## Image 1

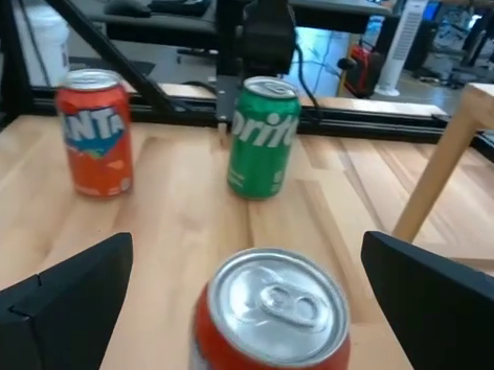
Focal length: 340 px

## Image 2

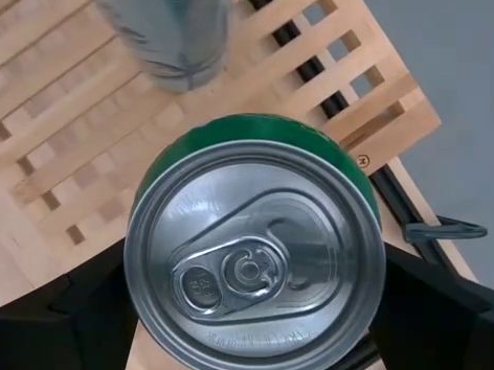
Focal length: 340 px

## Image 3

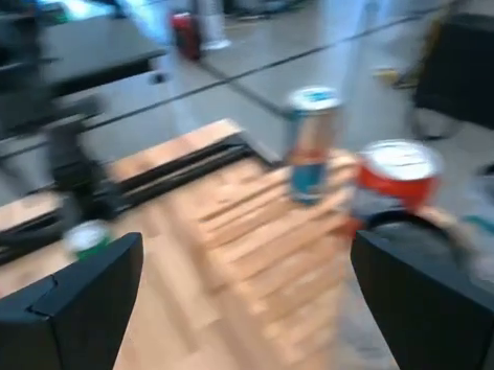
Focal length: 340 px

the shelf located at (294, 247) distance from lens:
0.386 meters
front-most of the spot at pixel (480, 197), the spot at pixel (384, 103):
the spot at pixel (480, 197)
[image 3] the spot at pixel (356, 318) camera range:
0.321 meters
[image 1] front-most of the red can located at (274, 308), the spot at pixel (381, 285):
the spot at pixel (381, 285)
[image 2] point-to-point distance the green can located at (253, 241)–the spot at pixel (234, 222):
0.006 meters
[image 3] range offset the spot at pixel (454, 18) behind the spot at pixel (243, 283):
1.671 meters
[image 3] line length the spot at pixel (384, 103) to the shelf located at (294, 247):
2.468 meters
